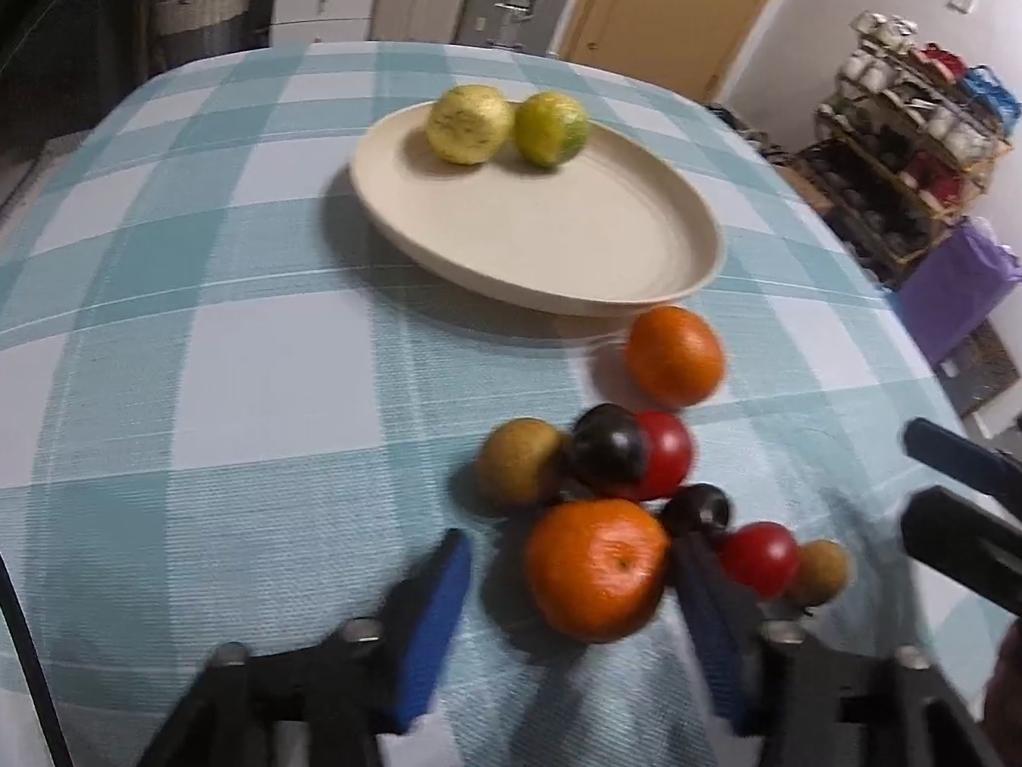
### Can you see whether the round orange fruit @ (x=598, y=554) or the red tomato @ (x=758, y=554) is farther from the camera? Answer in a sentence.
When the round orange fruit @ (x=598, y=554) and the red tomato @ (x=758, y=554) are compared by camera distance, the farther is the red tomato.

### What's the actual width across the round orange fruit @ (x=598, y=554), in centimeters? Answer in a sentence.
The estimated width of the round orange fruit @ (x=598, y=554) is 3.7 centimeters.

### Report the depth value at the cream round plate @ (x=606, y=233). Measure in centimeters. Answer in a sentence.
The cream round plate @ (x=606, y=233) has a depth from the camera of 24.4 centimeters.

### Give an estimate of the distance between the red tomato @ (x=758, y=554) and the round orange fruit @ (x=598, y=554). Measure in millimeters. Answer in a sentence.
The round orange fruit @ (x=598, y=554) lies at a distance from the red tomato @ (x=758, y=554) of about 58 millimeters.

